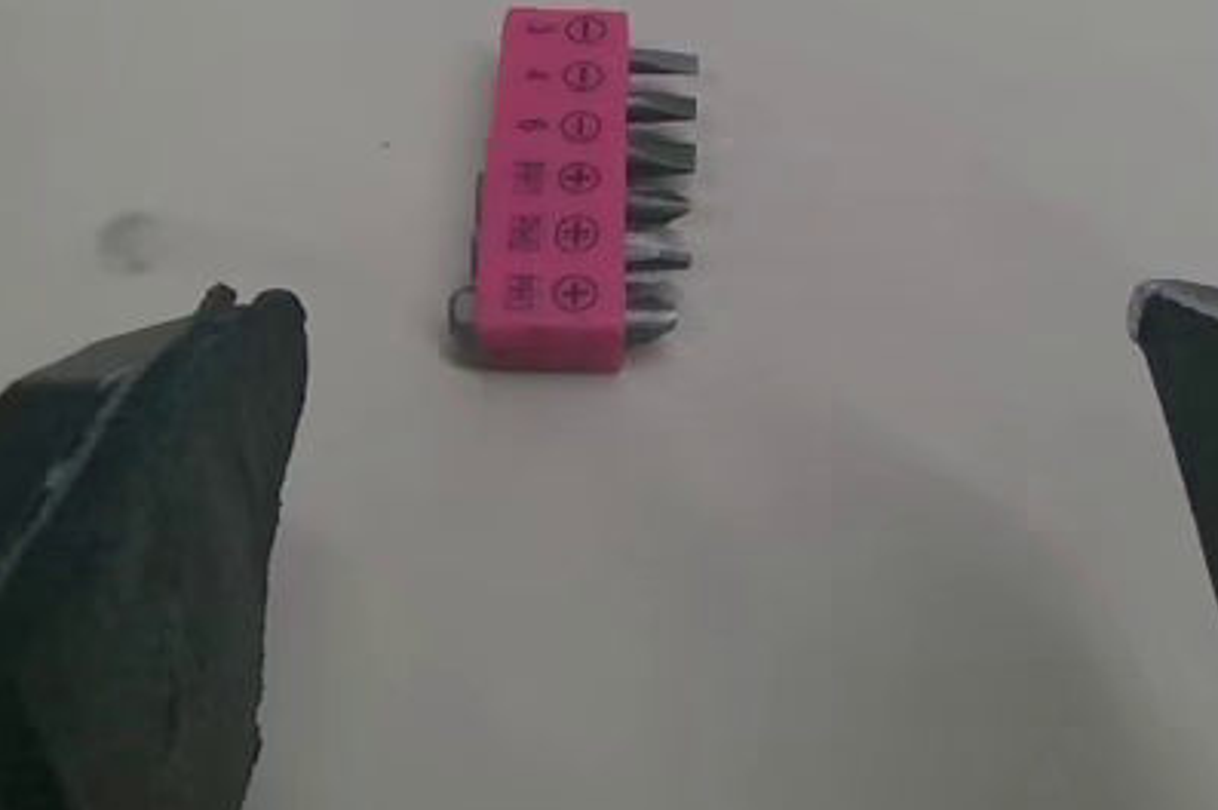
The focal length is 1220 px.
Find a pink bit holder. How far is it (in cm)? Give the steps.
Location: (559, 197)
Edges: (479, 175), (684, 214)
Span in pixels = sqrt((684 - 479)^2 + (214 - 175)^2) = 209 px
True span ≈ 2.5 cm
Depth = focal length * true span / span in pixels = 1220 * 2.5 / 209 = 14.6 cm
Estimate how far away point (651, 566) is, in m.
0.122
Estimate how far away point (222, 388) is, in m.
0.081
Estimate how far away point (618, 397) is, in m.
0.135
